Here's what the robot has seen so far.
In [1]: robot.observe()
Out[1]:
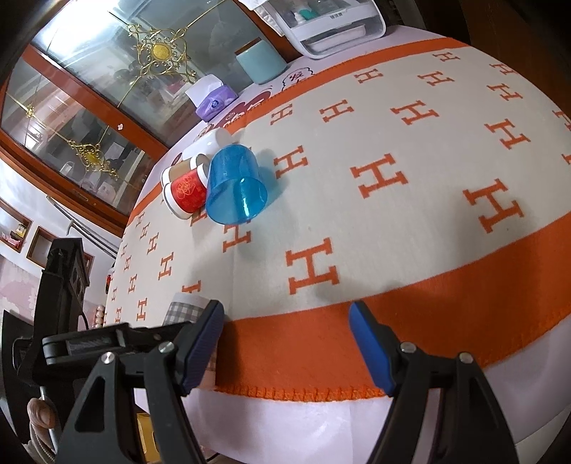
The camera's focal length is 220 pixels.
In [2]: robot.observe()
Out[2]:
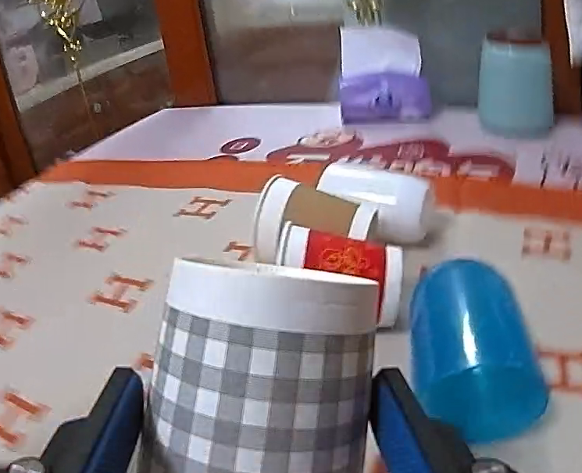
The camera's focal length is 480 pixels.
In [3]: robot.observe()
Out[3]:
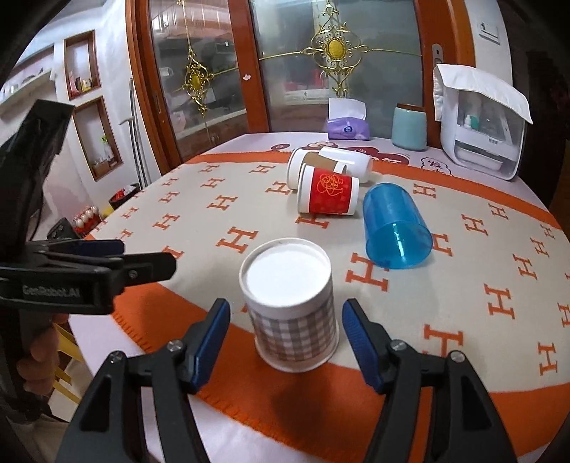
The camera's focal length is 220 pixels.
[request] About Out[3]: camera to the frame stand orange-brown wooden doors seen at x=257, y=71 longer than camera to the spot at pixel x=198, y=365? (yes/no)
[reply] yes
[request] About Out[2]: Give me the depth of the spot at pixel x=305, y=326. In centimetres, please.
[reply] The spot at pixel x=305, y=326 appears at a camera distance of 9.5 cm.
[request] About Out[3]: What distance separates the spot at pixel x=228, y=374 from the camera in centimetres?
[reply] In camera coordinates, the spot at pixel x=228, y=374 has a depth of 15.5 cm.
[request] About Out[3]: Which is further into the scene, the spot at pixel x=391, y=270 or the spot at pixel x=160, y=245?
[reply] Ranking the spot at pixel x=391, y=270 and the spot at pixel x=160, y=245 by depth, the farther comes out as the spot at pixel x=160, y=245.
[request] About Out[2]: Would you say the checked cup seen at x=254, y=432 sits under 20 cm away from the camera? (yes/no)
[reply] yes
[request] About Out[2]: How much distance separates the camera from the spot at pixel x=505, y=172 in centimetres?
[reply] The spot at pixel x=505, y=172 appears at a camera distance of 50.8 cm.
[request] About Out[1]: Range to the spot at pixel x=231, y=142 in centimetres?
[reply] The estimated depth of the spot at pixel x=231, y=142 from the camera is 37.8 cm.
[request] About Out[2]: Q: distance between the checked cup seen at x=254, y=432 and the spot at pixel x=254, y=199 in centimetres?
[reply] A string stretched from the checked cup seen at x=254, y=432 to the spot at pixel x=254, y=199 would measure 42.7 cm.
